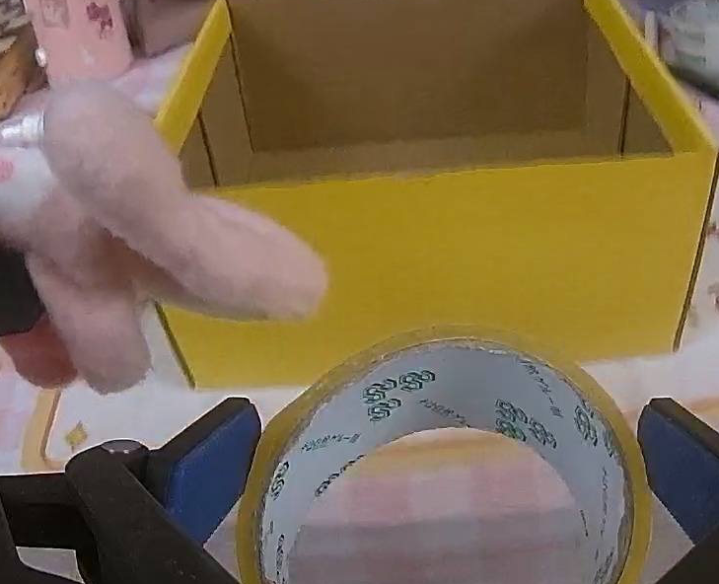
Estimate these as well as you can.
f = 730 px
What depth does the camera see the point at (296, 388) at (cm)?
36.1
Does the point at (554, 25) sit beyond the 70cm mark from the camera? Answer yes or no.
no
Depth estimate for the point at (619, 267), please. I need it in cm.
30.4
